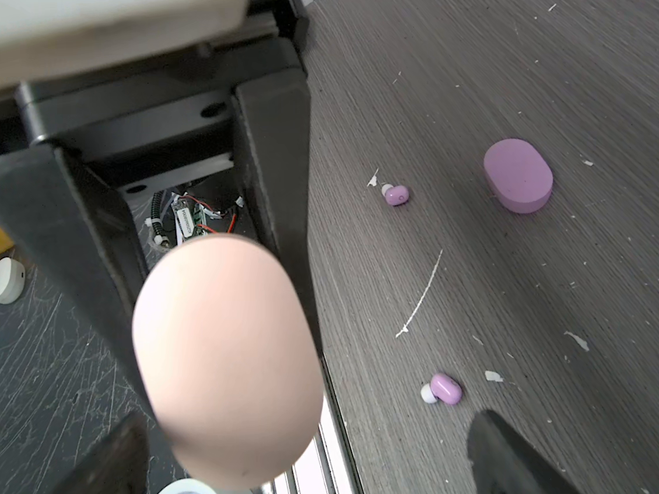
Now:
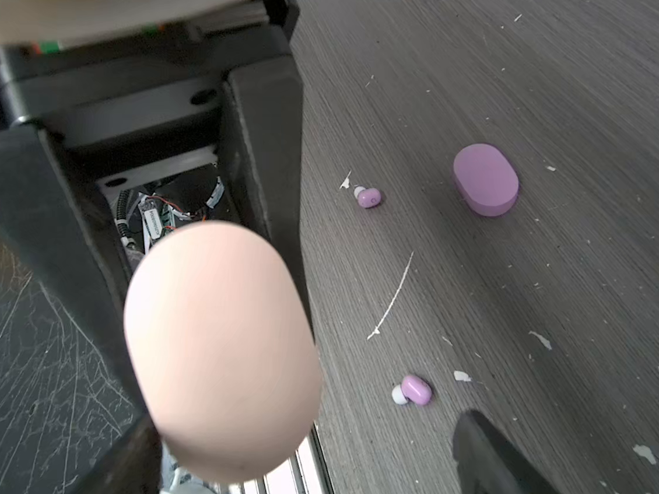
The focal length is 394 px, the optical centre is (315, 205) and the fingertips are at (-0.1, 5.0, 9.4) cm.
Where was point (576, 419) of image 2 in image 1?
[615, 423]
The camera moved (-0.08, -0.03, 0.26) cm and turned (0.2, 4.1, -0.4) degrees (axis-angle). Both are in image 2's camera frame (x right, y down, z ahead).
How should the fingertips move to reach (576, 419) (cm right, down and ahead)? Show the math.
In image 1: (615, 423)
Lens distortion: small
With the camera's turn undone = (615, 423) rotated by (-0.2, -4.1, 0.4) degrees = (572, 416)
Shift in x = 572 − 576 = -4 px, too small to triangulate
Estimated depth ≈ 25.1 cm
Right of the camera ≈ 16.7 cm
Down from the camera ≈ 12.8 cm
From the fingertips = (right, down, depth) − fingertips = (16.7, 12.8, 25.1) − (-0.1, 5.0, 9.4) = (16.8, 7.8, 15.7) cm
Between the fingers? no
